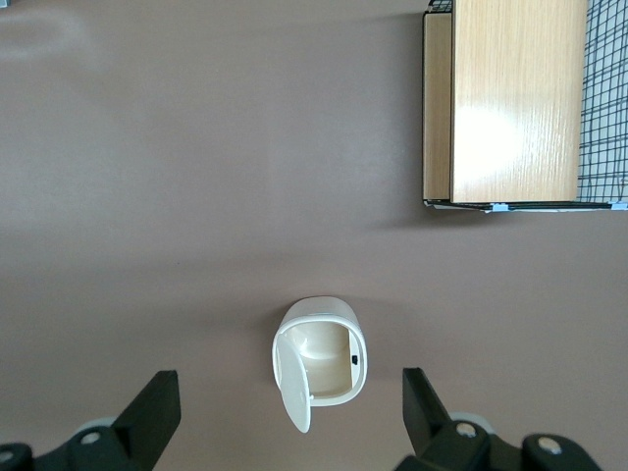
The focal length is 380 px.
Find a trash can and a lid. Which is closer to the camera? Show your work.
Trash can: pixel (319, 345), depth ≈ 65.1 cm
Lid: pixel (292, 378), depth ≈ 51.9 cm
Compare the depths: 51.9 < 65.1
Closer to the camera: lid
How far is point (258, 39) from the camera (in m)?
0.615
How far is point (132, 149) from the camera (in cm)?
63.9
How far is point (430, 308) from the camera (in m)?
0.656
